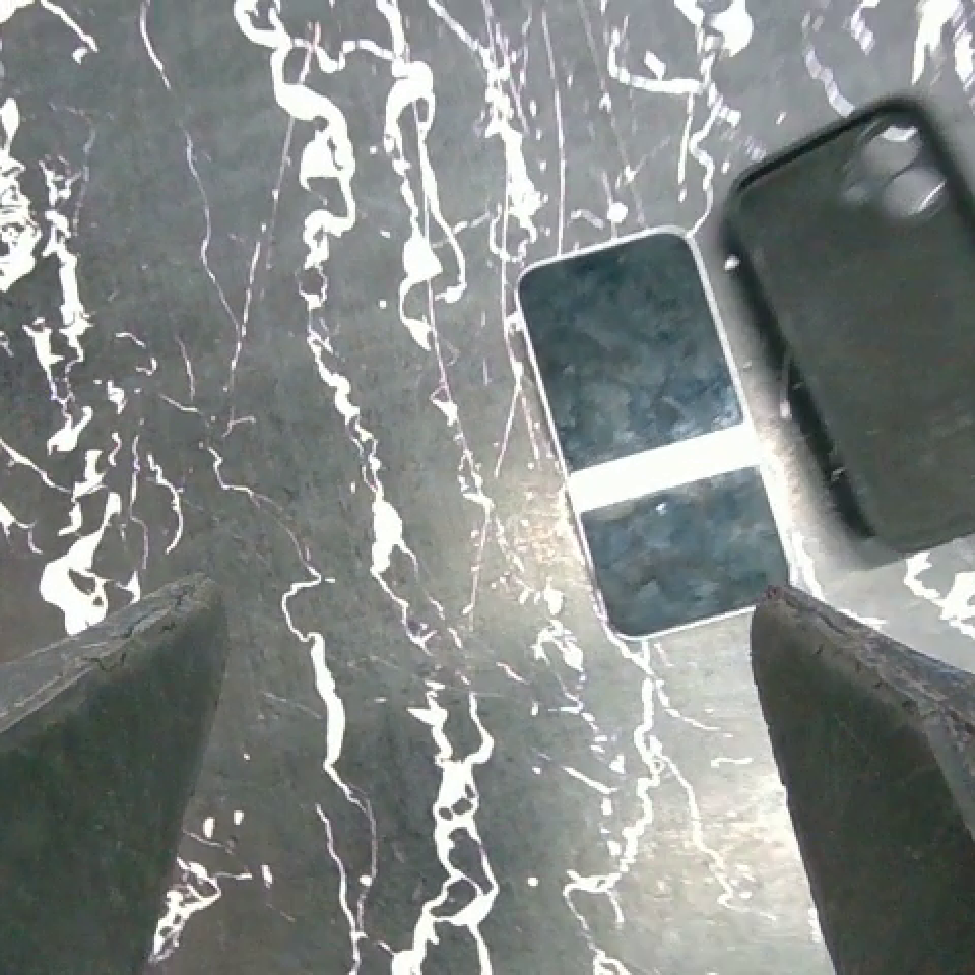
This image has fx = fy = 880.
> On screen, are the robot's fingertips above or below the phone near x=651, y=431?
below
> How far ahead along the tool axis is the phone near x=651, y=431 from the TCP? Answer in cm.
14.9 cm
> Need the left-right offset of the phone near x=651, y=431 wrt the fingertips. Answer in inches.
right by 2.3 in
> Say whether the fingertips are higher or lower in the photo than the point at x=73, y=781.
higher
